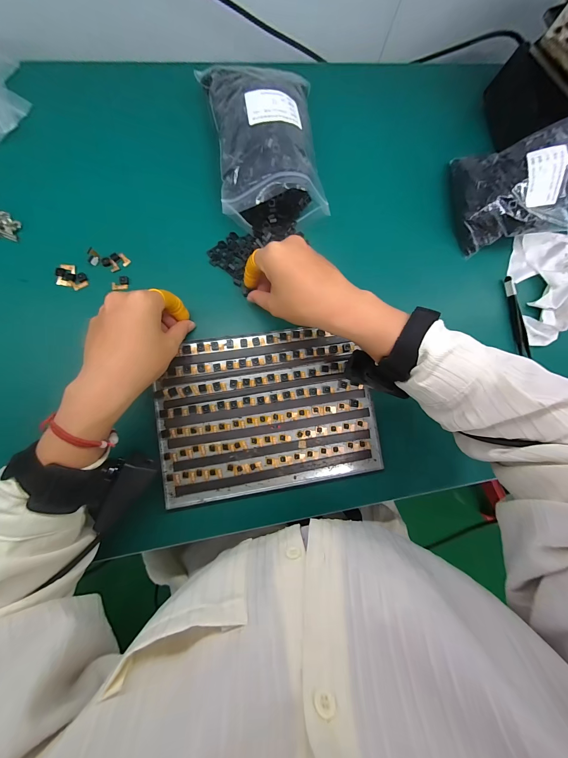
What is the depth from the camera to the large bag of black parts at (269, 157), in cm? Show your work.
Edge pixels: (222, 65), (249, 230)
Real size parallel to the image plane ≈ 19.3 cm
Size in the image = sqrt((249 - 222)^2 + (230 - 65)^2) = 167 px
Focal length ≈ 270 px
Distance = focal length * real size / size in the image = 270 * 19.3 / 167 = 31.2 cm
